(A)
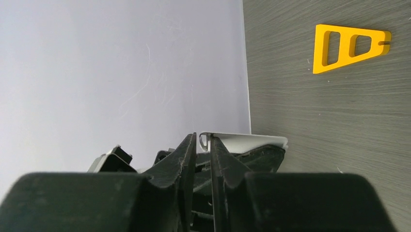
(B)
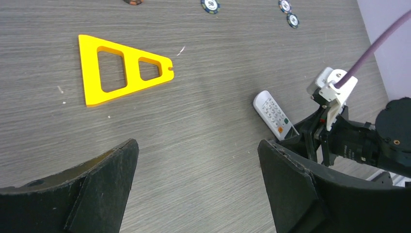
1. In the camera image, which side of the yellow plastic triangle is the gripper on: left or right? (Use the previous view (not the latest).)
left
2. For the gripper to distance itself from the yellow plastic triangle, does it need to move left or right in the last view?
right
